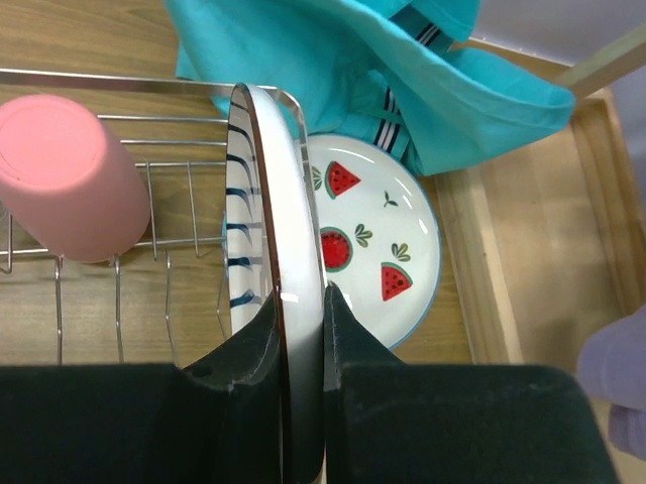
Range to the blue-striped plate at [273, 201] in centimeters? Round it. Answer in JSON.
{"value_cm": 11}
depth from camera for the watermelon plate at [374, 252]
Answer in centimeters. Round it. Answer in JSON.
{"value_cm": 38}
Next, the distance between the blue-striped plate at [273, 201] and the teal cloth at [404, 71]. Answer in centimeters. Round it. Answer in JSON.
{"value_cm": 20}
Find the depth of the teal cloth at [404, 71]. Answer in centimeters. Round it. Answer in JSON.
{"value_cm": 26}
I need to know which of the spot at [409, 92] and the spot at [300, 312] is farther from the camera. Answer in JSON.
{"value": "spot at [409, 92]"}
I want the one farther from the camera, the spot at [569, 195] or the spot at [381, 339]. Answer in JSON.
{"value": "spot at [569, 195]"}
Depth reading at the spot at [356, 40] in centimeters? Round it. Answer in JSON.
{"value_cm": 33}
